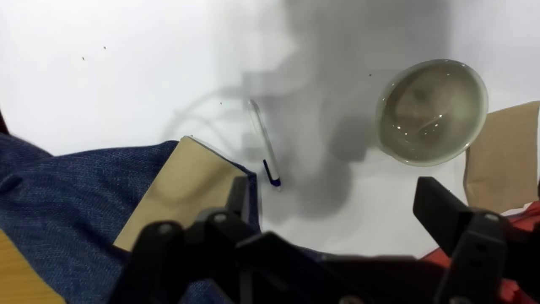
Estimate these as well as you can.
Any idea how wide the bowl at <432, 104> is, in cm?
About 13.1 cm

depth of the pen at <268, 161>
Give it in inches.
About 17.4 in

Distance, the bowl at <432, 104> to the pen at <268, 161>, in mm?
About 232 mm

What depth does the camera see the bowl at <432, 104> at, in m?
About 0.409 m

